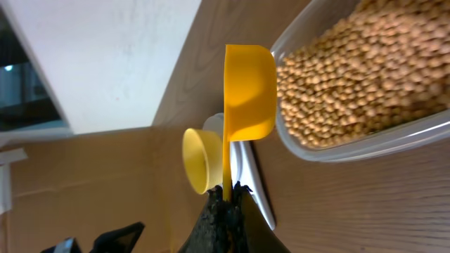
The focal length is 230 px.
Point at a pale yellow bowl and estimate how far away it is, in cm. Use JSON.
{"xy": [202, 141], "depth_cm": 37.1}
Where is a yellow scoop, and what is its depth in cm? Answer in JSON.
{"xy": [244, 79], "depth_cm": 12.3}
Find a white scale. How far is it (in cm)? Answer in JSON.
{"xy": [244, 169], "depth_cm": 37.9}
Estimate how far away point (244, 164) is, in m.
0.378
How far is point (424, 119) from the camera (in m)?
0.126
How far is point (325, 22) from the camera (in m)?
0.183
